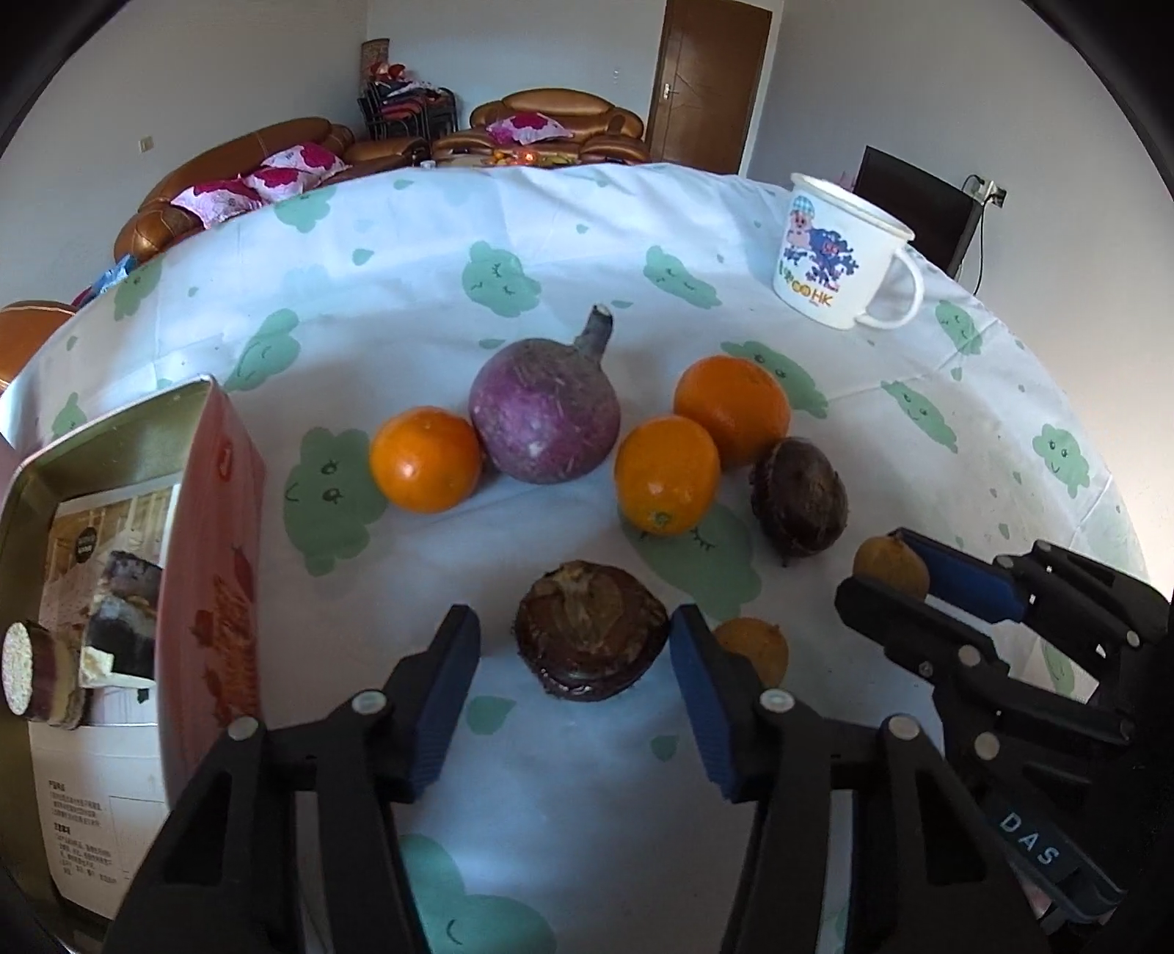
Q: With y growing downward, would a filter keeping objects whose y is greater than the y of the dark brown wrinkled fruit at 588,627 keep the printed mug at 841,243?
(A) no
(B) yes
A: A
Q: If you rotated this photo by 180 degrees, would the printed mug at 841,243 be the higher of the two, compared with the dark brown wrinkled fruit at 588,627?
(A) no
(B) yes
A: A
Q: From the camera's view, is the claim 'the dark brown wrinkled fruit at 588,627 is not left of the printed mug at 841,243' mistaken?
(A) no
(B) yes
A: B
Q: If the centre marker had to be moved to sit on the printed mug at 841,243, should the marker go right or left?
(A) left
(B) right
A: B
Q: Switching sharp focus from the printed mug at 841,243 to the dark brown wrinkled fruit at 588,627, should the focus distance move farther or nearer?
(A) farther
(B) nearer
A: B
